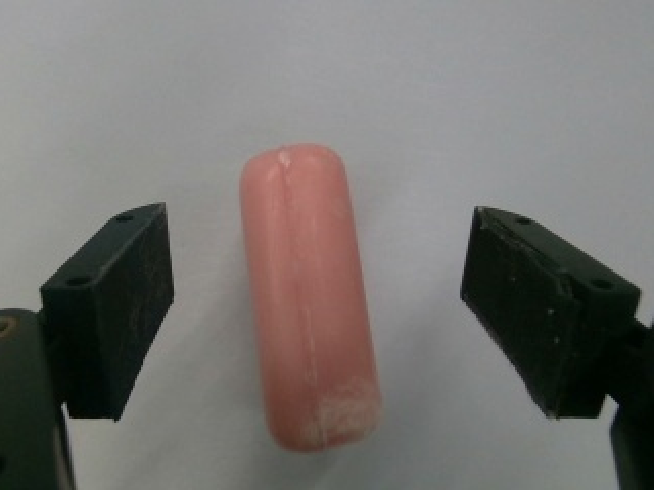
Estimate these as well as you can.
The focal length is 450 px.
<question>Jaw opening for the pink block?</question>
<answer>3 centimeters</answer>
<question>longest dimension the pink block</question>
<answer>8 centimeters</answer>
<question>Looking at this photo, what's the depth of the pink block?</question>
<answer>11 centimeters</answer>
